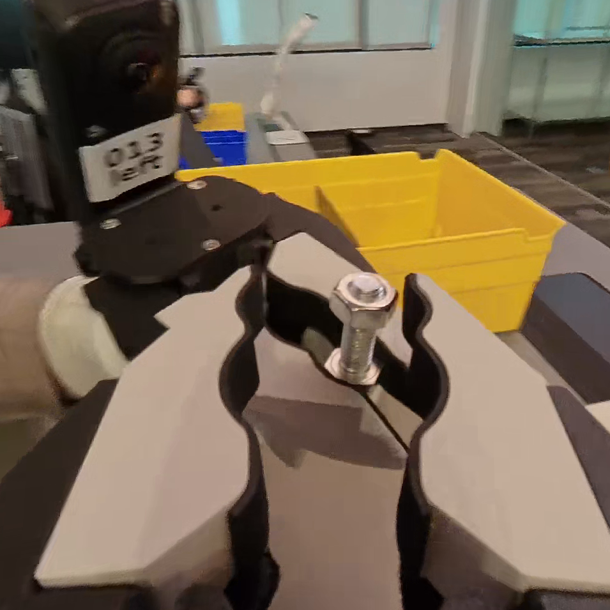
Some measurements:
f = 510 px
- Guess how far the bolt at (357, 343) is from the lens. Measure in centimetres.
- around 14.5 cm
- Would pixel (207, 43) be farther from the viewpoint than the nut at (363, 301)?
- yes
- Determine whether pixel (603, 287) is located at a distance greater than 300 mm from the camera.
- yes
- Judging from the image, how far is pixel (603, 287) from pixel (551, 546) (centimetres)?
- around 50.4 cm
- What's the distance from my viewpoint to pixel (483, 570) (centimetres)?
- around 6.3 cm
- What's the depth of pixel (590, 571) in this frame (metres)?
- around 0.060 m
